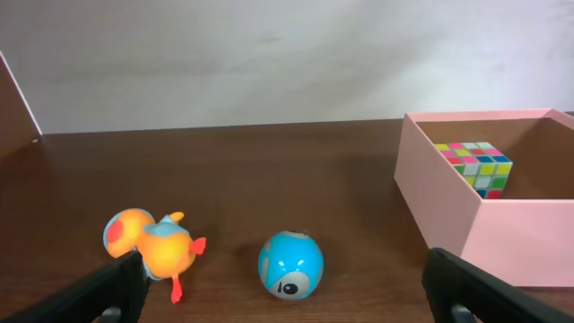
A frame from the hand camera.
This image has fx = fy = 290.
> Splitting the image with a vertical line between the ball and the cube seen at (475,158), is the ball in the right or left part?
left
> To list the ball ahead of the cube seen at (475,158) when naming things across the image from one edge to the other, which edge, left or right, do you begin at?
left
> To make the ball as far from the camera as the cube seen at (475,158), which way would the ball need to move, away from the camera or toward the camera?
away from the camera
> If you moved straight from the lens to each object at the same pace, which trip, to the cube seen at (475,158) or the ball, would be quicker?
the ball
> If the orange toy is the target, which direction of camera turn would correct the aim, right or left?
left
